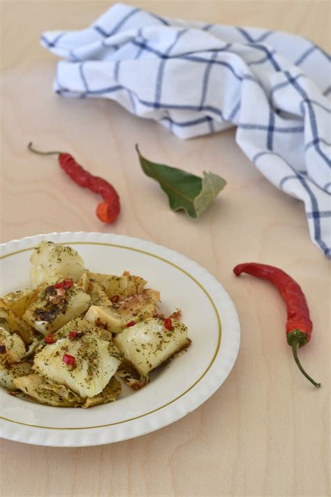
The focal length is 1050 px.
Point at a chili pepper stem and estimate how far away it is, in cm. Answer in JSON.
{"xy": [300, 366], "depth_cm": 69.5}
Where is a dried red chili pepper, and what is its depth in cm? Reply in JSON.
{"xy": [292, 302], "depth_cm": 75.5}
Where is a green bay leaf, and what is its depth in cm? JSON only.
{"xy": [184, 186], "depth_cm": 88.5}
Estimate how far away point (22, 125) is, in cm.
98.3
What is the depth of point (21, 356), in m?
0.67
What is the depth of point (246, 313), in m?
0.76
